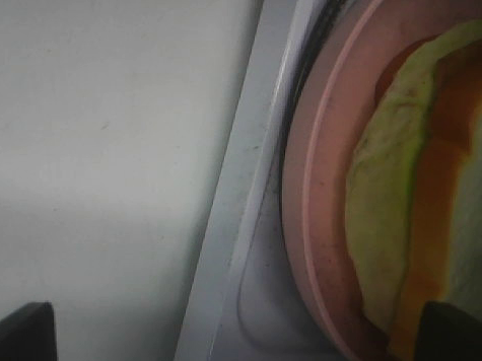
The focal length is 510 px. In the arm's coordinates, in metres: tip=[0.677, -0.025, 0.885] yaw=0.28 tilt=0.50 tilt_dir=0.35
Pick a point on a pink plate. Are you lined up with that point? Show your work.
Pink plate: at (393, 16)
Where the gripper would land: (89, 189)
Error right in the picture ≈ 0.122 m
Error up in the picture ≈ 0.075 m
Picture right, in the arm's axes = (cos(yaw), sin(yaw)) = (cos(0.28), sin(0.28)) = (0.961, 0.276)
Picture up, in the arm's axes = (-sin(yaw), cos(yaw)) = (-0.276, 0.961)
Move = error right × picture right + error up × picture up = 0.122 × (0.961, 0.276) + 0.075 × (-0.276, 0.961) = (0.097, 0.106) m
New position = tip + move = (0.677, -0.025) + (0.097, 0.106) = (0.774, 0.081) m
Distance to move = √(0.097² + 0.106²) = 0.144 m
Lined up (within 0.02 m)? 0.144 ≥ 0.02, so no
